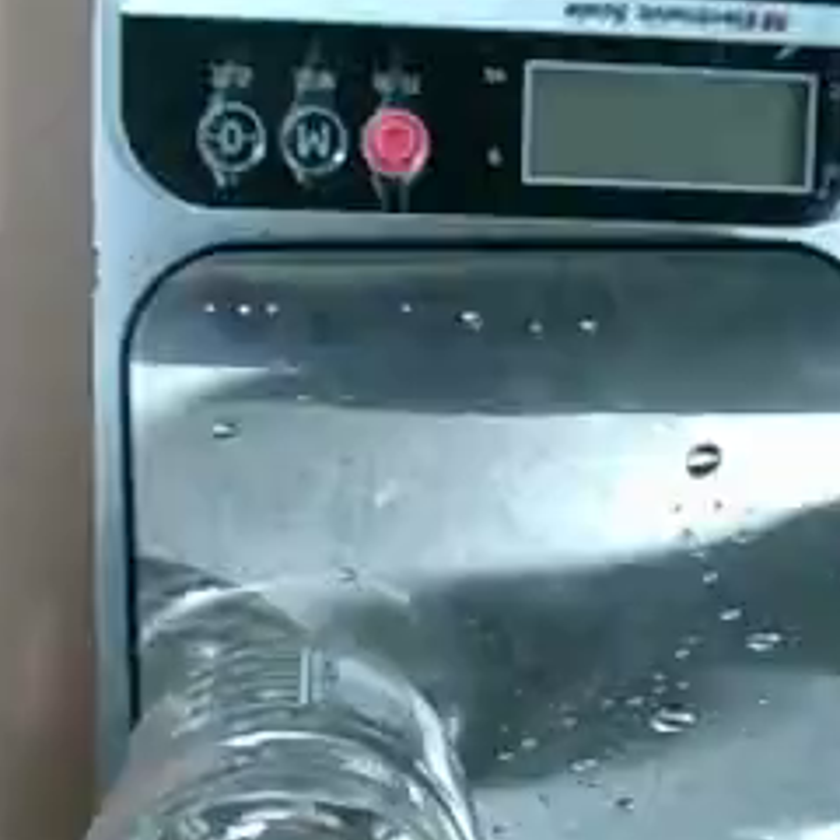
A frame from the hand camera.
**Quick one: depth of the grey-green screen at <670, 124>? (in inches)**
9.6 in

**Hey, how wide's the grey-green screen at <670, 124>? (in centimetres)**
2.1 cm

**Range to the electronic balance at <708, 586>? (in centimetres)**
24.4 cm

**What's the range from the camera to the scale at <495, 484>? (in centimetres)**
24.0 cm

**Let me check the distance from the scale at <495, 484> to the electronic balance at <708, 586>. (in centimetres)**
4.3 cm

